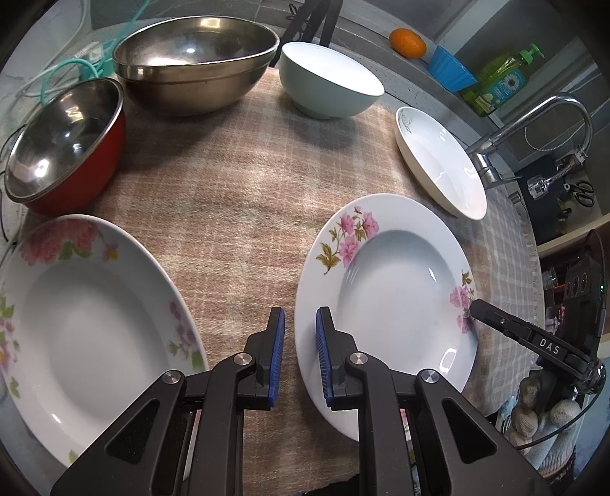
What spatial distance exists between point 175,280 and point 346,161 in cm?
17.1

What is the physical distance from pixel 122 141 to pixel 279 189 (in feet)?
0.386

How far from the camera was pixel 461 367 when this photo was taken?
0.151 m

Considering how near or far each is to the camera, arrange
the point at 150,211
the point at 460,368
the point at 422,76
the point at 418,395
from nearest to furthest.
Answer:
the point at 418,395
the point at 150,211
the point at 460,368
the point at 422,76

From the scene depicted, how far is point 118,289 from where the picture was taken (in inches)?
4.00

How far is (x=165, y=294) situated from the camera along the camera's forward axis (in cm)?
9.8

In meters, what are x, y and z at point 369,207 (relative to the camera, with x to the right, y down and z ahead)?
(0.045, -0.030, 0.146)

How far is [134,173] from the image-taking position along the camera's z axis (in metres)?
0.129

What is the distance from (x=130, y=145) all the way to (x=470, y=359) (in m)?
0.332

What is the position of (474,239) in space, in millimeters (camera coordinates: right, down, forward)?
(231, -19, 251)

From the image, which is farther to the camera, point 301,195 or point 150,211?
point 301,195

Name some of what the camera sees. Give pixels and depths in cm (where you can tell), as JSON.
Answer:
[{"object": "large steel bowl", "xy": [198, 65], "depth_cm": 9.2}, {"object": "checked beige cloth", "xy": [244, 179], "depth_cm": 15.8}, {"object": "white dish", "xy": [439, 164], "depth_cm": 26.8}, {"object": "red-sided steel bowl", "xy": [69, 141]}, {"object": "pale green bowl", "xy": [328, 80], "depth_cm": 14.3}]

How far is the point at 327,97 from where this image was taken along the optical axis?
0.162 m

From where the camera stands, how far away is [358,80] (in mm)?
179

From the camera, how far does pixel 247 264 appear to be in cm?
14.3

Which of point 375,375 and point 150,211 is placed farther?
point 150,211

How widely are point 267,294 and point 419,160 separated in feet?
0.823

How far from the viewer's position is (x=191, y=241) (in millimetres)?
135
